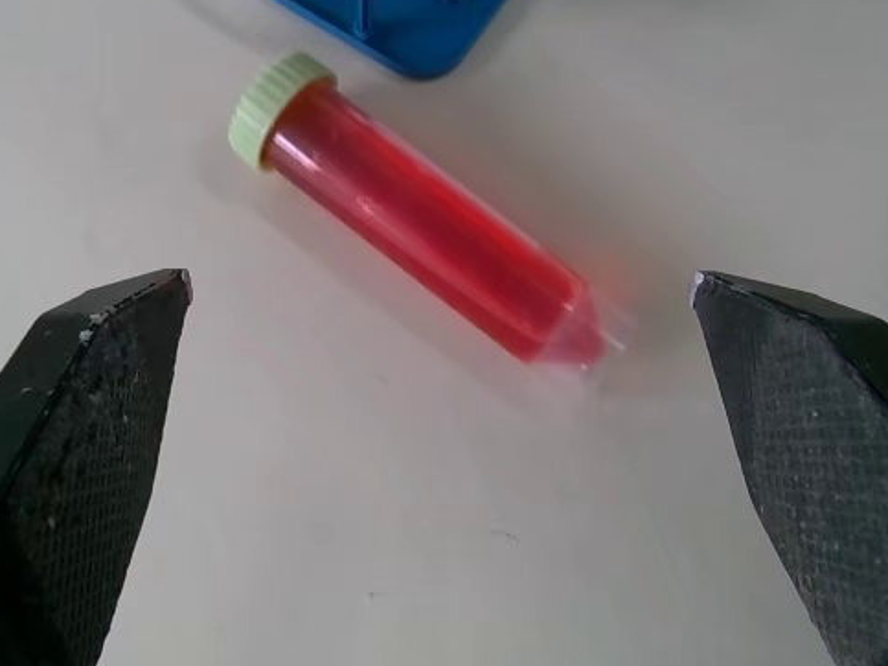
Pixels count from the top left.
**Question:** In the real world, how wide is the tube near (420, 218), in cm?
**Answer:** about 2.5 centimeters

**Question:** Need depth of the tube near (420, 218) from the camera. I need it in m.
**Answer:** about 0.186 meters

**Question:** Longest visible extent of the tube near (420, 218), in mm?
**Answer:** about 113 millimeters

